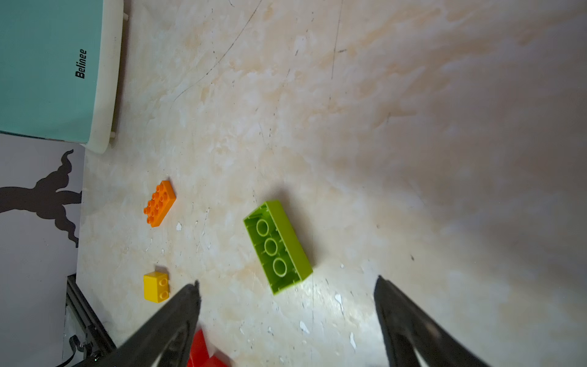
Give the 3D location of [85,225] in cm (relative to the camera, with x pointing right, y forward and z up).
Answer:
(-49.0, 50.0, -11.2)

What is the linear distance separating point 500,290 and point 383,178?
8.1 cm

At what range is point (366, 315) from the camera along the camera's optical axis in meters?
0.15

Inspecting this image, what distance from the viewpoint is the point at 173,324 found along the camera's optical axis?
7.6cm

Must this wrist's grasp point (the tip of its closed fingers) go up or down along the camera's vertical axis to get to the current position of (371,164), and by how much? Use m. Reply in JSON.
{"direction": "up", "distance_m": 0.059}

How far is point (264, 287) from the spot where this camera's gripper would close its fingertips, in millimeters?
117

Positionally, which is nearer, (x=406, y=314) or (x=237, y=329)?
(x=406, y=314)

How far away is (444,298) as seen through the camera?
0.408 feet

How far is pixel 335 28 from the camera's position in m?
0.17

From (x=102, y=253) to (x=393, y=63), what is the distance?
1.941 ft

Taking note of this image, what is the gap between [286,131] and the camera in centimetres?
19.0

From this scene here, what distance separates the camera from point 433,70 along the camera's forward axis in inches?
5.12

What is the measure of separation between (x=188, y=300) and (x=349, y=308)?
121 millimetres

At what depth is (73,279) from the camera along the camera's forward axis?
0.56 metres

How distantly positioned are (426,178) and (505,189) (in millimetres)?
36

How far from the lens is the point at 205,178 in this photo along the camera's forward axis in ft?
0.83

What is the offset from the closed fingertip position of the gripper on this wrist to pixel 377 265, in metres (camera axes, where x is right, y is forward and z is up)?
(0.064, 0.050, -0.008)

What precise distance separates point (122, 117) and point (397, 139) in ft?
1.54

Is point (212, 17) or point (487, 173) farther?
point (212, 17)

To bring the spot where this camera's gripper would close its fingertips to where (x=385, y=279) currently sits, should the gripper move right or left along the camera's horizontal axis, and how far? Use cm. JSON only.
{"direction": "right", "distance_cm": 6.6}

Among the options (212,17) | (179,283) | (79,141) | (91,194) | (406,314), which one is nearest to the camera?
(406,314)

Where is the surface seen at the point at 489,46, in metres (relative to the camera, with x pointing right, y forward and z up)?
(0.115, 0.116, 0.068)

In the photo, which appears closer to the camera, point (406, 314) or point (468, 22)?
point (406, 314)

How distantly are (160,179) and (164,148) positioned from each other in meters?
0.04

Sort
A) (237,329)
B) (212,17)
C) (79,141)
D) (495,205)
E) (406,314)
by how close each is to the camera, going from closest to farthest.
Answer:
(406,314) → (495,205) → (237,329) → (212,17) → (79,141)

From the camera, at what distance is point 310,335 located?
172 millimetres

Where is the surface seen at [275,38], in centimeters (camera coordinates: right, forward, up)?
(-1.1, 19.8, 12.4)
